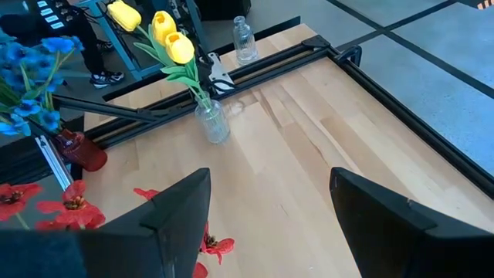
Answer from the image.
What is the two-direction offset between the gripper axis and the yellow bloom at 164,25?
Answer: Left by 0.117 meters / up by 0.077 meters.
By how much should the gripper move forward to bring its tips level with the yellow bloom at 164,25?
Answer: 0.258 meters.
